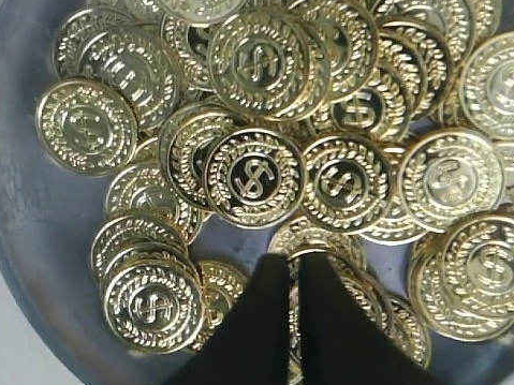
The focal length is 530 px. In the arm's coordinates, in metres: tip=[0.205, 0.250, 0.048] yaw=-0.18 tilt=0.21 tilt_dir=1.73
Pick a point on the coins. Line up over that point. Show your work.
Coins: pixel (257, 177)
Where the gripper would land: (301, 227)
Error right in the picture ≈ -0.014 m
Error up in the picture ≈ 0.017 m
Picture right, in the arm's axes = (cos(yaw), sin(yaw)) = (cos(-0.18), sin(-0.18)) = (0.984, -0.179)
Picture up, in the arm's axes = (-sin(yaw), cos(yaw)) = (0.179, 0.984)
Move = error right × picture right + error up × picture up = -0.014 × (0.984, -0.179) + 0.017 × (0.179, 0.984) = (-0.011, 0.019) m
Goal = tip + move = (0.205, 0.250) + (-0.011, 0.019) = (0.194, 0.269) m
Distance to move = √((-0.011)² + 0.019²) = 0.022 m
Lined up already (within 0.02 m)? 0.022 ≥ 0.02, so no
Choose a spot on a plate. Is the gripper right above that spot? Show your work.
Plate: pixel (33, 220)
Where the gripper would land: (301, 227)
Error right in the picture ≈ -0.087 m
Error up in the picture ≈ -0.002 m
Picture right, in the arm's axes = (cos(yaw), sin(yaw)) = (cos(-0.18), sin(-0.18)) = (0.984, -0.179)
Picture up, in the arm's axes = (-sin(yaw), cos(yaw)) = (0.179, 0.984)
Move = error right × picture right + error up × picture up = -0.087 × (0.984, -0.179) + (-0.002) × (0.179, 0.984) = (-0.086, 0.014) m
Goal = tip + move = (0.205, 0.250) + (-0.086, 0.014) = (0.119, 0.264) m
Distance to move = √((-0.086)² + 0.014²) = 0.087 m
Lined up (within 0.02 m)? 0.087 ≥ 0.02, so no
